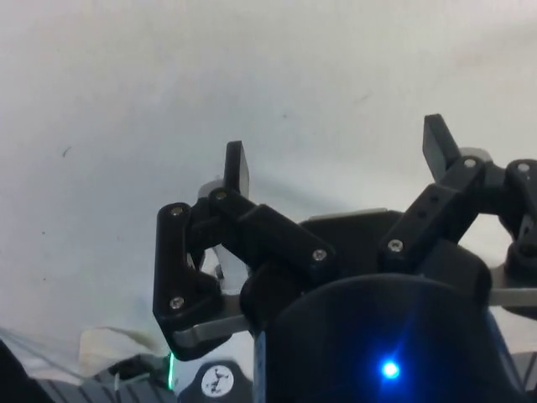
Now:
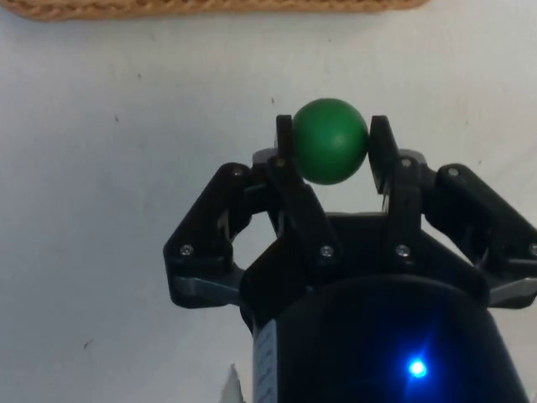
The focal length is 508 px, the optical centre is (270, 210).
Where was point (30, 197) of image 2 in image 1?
out of view
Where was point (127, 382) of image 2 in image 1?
[115, 198]
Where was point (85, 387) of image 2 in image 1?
[76, 203]
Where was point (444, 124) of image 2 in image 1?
out of view
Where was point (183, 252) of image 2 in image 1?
moved
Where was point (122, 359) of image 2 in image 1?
[104, 174]
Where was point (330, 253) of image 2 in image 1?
moved
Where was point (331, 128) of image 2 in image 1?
out of view
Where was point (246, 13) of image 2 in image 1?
out of view
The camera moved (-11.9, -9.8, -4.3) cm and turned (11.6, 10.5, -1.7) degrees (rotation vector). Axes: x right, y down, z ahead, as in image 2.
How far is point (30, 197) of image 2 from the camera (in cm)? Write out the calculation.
Match in image 1: out of view, so can't triangulate
Depth ≈ 44.0 cm
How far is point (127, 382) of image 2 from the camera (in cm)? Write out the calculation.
Match in image 1: (115, 198)
Lens distortion: small
Corrected for the turn = (115, 198) rotated by (-11.6, -10.5, 1.7) degrees = (1, 299)
Shift in x = 1 - 127 = -126 px
Pixels from centre = 1 - 270 = -269 px
Depth = (focal length · move right - pixels from centre · move ahead) / shift = (508 · (-11.9) - (-269) · (-4.3)) / (-126) = (-6045.2 - 1156.7) / (-126) = -7201.9 / (-126) = 57.2 cm
